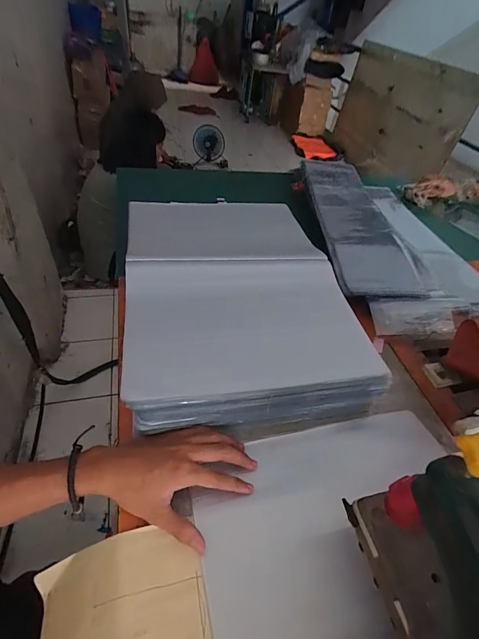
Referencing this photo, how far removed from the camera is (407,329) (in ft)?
1.92

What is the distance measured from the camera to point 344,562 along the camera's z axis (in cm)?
34.6

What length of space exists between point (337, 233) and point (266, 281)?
0.867 feet

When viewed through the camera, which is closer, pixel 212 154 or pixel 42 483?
pixel 42 483

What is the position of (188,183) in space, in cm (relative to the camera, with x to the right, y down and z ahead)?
(-16.6, -44.1, 109.3)

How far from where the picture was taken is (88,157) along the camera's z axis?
2084mm

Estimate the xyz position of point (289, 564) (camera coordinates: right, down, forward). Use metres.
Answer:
(0.051, 0.249, 0.344)

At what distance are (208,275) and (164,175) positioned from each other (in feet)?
2.64

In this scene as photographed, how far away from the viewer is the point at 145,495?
0.35m

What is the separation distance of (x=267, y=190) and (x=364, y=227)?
432 mm

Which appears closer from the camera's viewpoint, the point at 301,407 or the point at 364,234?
the point at 301,407

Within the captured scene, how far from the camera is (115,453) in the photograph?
1.198 feet

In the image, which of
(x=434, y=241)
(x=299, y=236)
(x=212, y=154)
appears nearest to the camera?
(x=299, y=236)

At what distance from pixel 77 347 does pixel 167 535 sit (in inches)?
49.99

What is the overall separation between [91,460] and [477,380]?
1.781 ft

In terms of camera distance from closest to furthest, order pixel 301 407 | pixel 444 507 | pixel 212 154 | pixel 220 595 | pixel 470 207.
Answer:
pixel 444 507 → pixel 220 595 → pixel 301 407 → pixel 470 207 → pixel 212 154

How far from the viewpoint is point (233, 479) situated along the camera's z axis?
0.38 meters

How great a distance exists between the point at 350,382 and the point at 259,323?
143mm

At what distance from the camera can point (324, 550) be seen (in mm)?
355

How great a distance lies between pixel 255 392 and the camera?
0.40 metres

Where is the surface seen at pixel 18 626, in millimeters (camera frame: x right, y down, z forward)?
(-255, 354, 390)

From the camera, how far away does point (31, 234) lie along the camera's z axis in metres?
1.29
